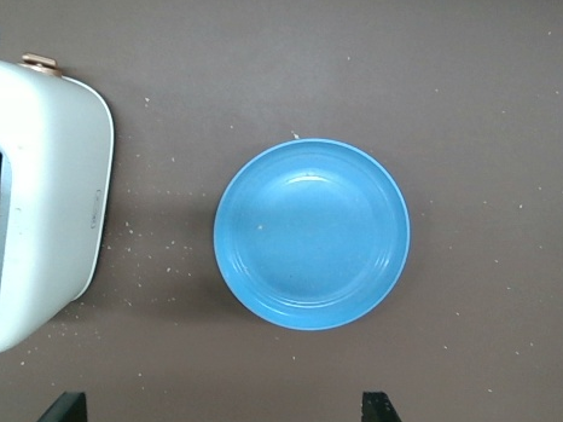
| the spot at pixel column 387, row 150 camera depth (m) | 0.495 |
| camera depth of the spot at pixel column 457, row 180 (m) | 0.505 |
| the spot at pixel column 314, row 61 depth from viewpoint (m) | 0.476 |
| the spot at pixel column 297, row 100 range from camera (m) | 0.481 |
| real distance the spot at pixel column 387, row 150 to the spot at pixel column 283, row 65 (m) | 0.137 |
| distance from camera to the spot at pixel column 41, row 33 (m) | 0.453 |
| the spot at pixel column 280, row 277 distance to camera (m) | 0.501 |
